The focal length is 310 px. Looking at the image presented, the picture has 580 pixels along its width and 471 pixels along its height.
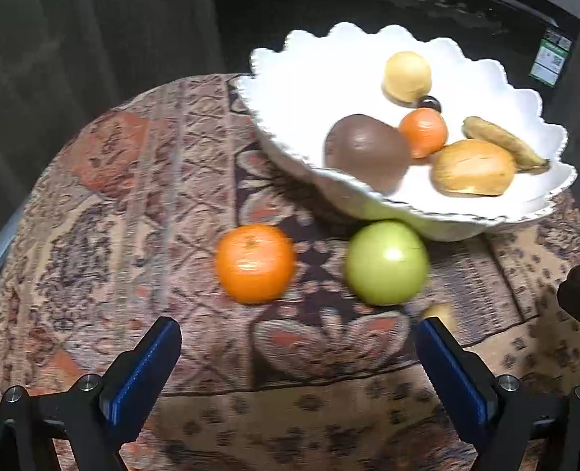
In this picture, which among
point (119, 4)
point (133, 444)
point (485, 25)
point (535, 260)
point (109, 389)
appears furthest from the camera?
point (119, 4)

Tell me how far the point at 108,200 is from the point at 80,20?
0.308 metres

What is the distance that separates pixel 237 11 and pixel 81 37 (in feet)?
0.913

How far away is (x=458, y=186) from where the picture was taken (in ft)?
0.663

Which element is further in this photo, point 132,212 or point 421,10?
point 421,10

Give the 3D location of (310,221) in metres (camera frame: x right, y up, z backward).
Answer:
(0.015, 0.010, -0.216)

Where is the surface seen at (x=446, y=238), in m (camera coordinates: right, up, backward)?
(0.090, -0.002, -0.160)

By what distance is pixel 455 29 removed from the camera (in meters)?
0.308

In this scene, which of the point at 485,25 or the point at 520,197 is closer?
the point at 520,197

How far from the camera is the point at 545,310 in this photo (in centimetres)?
16.0

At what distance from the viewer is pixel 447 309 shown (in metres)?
0.156

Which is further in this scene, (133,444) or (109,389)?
(133,444)

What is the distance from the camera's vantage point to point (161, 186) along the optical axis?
242 mm

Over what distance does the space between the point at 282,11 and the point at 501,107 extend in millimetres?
374

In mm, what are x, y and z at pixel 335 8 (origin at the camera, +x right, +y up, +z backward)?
(68, 348, -368)

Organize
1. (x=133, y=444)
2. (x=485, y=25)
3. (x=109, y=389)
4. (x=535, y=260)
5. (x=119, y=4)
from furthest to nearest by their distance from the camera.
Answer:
(x=119, y=4) > (x=485, y=25) > (x=535, y=260) > (x=133, y=444) > (x=109, y=389)

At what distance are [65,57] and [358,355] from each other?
49.1 cm

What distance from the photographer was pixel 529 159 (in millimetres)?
186

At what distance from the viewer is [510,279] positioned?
0.587ft

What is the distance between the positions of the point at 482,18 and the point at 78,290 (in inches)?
21.43

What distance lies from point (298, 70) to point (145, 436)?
0.320m

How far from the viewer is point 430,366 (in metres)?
0.093

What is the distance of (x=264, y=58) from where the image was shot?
0.787 feet
